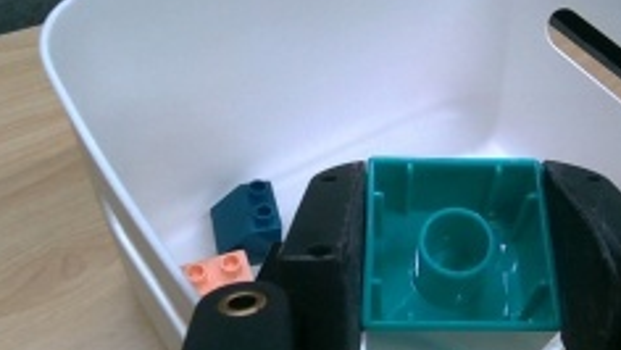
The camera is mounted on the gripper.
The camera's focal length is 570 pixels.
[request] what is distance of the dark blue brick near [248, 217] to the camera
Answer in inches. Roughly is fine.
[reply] 11 inches
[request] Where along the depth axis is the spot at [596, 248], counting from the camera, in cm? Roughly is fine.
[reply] 7 centimeters
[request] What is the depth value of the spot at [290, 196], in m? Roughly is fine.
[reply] 0.33 meters
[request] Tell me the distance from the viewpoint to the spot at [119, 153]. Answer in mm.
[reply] 250 millimeters
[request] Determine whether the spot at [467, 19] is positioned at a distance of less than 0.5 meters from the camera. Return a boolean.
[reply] true
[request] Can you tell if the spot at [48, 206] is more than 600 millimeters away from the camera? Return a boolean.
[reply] false
